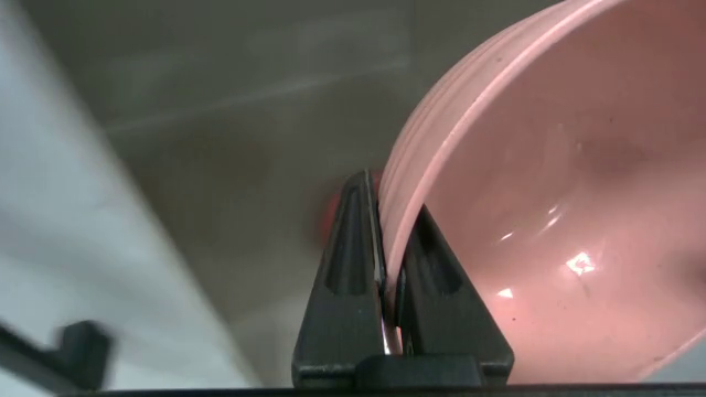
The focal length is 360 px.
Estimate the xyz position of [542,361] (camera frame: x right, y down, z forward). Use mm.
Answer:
(76, 62, 142)

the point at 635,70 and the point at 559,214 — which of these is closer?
the point at 635,70

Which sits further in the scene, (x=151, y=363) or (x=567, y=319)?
(x=151, y=363)

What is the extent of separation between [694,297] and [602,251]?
0.031 metres

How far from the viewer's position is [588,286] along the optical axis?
146 mm

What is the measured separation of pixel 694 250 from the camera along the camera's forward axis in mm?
130

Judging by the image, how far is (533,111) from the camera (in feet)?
0.409

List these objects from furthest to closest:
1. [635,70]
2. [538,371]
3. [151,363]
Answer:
[151,363] > [538,371] > [635,70]

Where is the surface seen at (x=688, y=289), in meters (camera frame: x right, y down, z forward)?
(0.125, 0.031, 0.132)

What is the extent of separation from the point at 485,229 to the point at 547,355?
0.180ft

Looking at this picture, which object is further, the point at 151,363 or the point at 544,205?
the point at 151,363

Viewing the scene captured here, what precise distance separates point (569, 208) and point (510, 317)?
0.166 ft

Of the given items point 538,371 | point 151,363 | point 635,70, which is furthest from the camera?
point 151,363

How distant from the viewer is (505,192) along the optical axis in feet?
0.465

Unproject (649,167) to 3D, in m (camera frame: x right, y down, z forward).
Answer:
(0.110, -0.014, 0.131)

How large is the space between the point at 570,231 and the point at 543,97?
0.198 ft

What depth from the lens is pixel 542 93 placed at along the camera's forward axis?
0.120 meters

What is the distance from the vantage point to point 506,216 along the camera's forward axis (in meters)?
0.146

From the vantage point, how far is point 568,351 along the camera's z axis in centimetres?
14.2

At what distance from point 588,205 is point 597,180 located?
11 millimetres

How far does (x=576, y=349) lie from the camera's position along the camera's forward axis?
0.465 ft

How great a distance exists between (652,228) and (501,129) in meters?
0.072

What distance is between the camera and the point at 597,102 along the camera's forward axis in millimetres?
121
